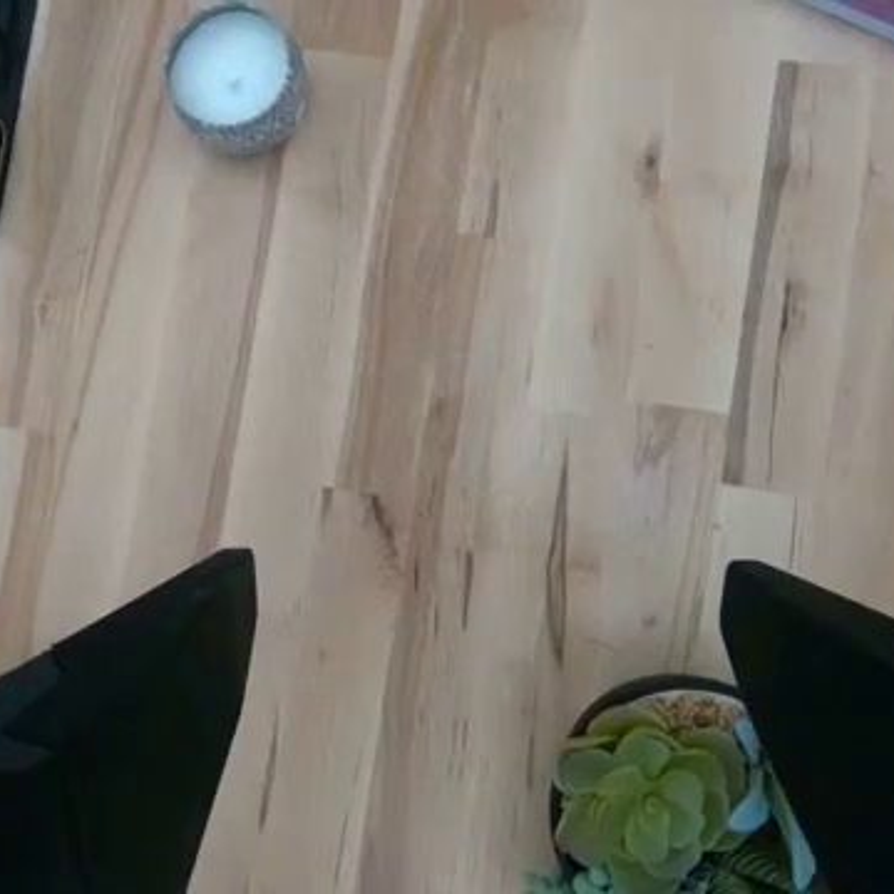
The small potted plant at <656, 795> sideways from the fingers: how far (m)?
0.072 m right
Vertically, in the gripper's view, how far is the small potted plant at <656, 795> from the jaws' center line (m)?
0.154 m down
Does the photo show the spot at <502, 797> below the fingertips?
yes
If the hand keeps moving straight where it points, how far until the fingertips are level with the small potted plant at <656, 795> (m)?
0.125 m
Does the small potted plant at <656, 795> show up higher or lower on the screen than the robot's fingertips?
lower
